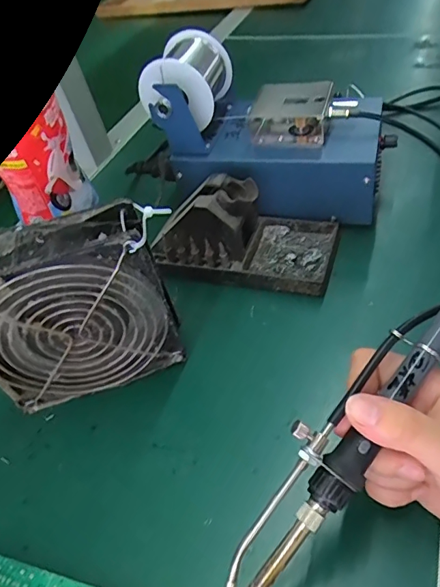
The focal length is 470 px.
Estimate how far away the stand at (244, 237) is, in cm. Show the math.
Opposite edges: (159, 230), (334, 259)
Actual span ≈ 14.8 cm
Span in the image = √((334 − 159)² + (259 − 230)²) = 177 px
Depth = focal length × actual span / span in the image = 470 × 14.8 / 177 = 39.3 cm
